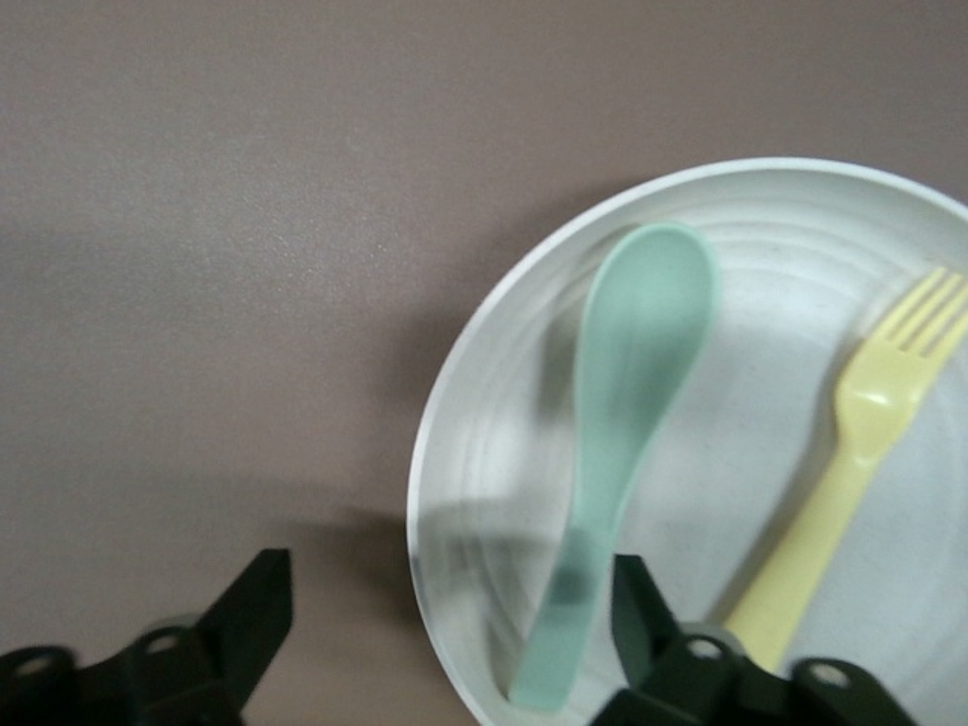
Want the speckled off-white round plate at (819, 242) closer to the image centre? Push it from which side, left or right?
right

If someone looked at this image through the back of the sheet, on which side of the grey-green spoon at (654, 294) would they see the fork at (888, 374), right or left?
left

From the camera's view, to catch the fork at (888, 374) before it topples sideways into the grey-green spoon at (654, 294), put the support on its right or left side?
left

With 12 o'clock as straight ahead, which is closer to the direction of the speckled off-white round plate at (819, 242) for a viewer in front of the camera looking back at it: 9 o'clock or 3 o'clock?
9 o'clock

